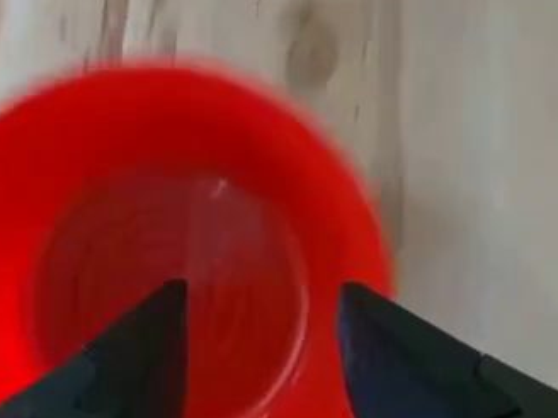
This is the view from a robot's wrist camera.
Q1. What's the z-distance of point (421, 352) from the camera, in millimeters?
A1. 78 mm

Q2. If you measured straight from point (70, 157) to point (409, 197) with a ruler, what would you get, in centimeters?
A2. 11 cm

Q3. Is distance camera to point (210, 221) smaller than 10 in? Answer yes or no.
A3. Yes

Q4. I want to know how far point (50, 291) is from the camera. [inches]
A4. 7 in

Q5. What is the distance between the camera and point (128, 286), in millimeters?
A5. 169 mm

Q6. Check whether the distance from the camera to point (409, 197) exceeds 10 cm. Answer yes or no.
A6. Yes

